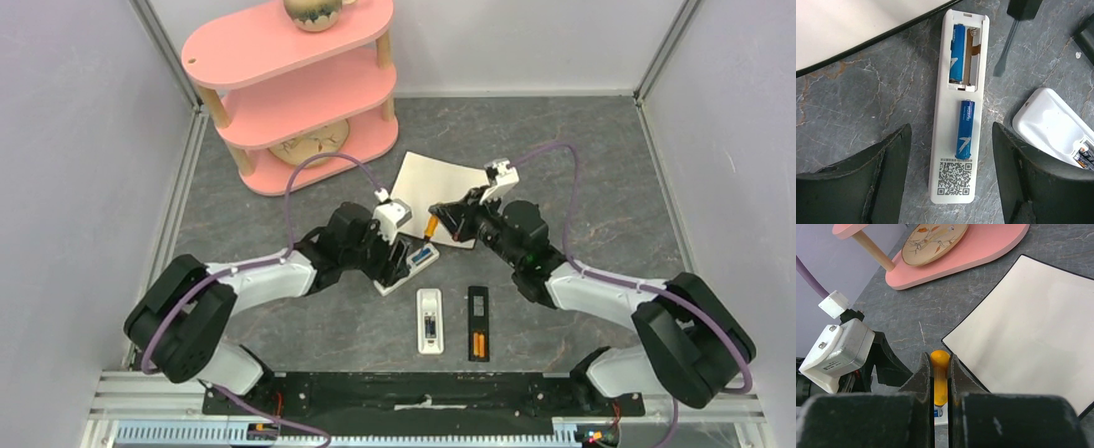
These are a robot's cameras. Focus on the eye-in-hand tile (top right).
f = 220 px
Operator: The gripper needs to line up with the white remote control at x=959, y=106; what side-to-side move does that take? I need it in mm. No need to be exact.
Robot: Right: 6 millimeters.
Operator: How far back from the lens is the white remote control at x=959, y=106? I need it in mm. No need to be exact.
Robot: 164 millimeters.
